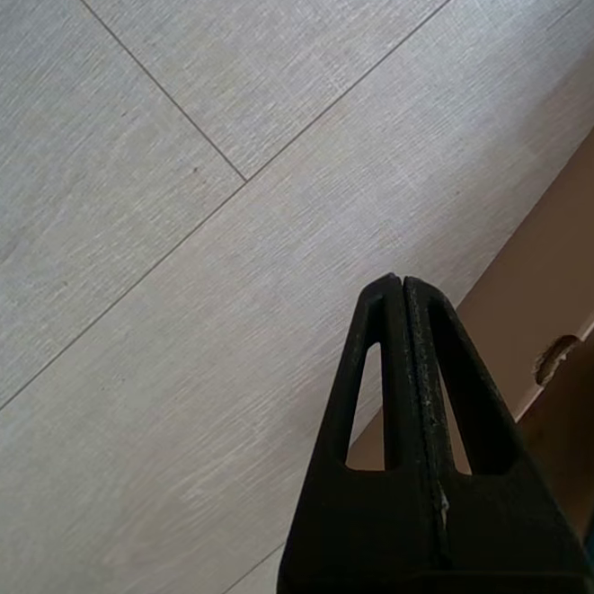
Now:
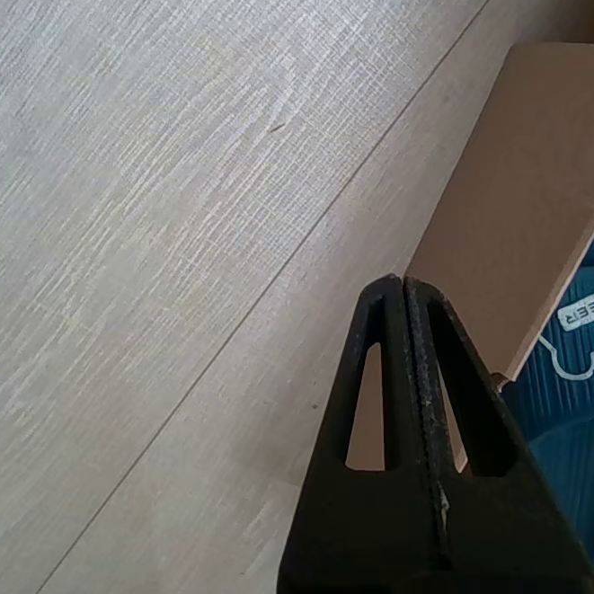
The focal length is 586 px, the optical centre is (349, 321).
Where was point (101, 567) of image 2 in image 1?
out of view
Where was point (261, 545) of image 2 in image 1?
out of view
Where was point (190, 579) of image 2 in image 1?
out of view
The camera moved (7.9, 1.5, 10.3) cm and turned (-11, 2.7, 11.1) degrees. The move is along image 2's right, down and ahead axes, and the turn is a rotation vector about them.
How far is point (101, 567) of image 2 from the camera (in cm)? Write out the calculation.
In image 1: out of view, so can't triangulate
Depth ≈ 39.3 cm
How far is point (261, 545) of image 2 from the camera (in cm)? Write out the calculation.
In image 1: out of view, so can't triangulate
Depth ≈ 42.2 cm
